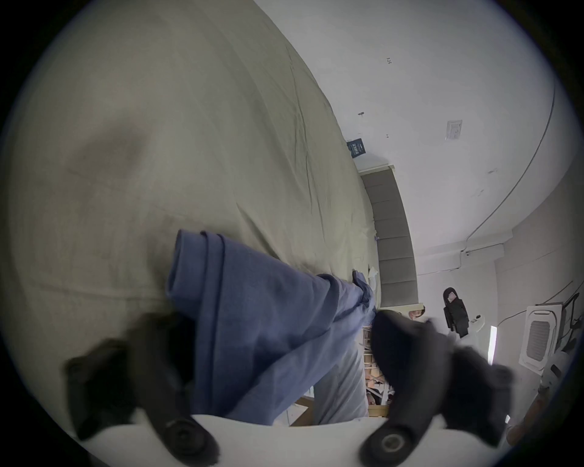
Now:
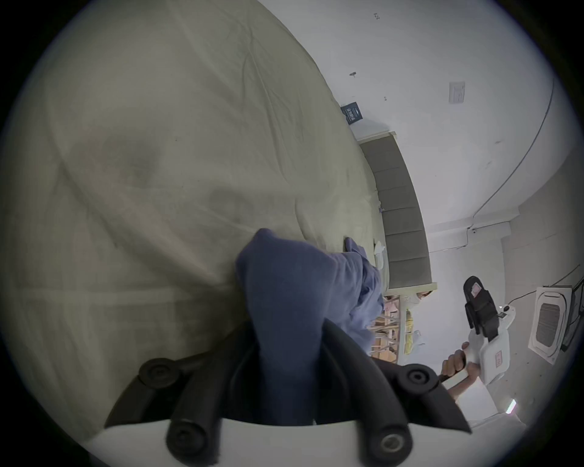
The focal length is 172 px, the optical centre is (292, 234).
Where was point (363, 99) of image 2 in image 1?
[368, 136]
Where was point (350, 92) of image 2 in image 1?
[356, 129]
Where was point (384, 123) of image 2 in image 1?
[384, 157]
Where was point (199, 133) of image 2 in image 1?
[302, 236]
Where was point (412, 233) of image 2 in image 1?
[403, 259]
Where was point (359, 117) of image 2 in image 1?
[363, 151]
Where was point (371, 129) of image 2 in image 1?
[372, 162]
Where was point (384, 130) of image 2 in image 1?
[383, 163]
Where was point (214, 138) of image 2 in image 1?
[306, 236]
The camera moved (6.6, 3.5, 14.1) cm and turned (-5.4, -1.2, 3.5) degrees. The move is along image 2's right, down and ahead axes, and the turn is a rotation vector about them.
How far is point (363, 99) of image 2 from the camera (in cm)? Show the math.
Same point in image 1: (368, 136)
Lens distortion: too large to triangulate
Depth ≈ 87.0 cm
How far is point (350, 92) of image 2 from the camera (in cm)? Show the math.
Same point in image 1: (356, 129)
Lens distortion: too large to triangulate
Depth ≈ 83.0 cm
